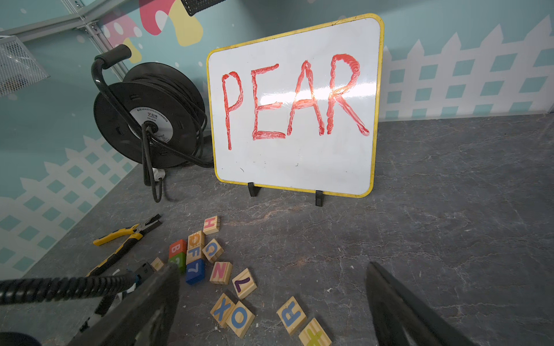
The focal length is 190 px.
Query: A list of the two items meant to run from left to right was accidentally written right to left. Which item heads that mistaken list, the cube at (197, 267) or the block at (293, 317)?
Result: The block.
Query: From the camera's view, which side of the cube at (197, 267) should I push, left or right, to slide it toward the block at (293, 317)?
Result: Left.
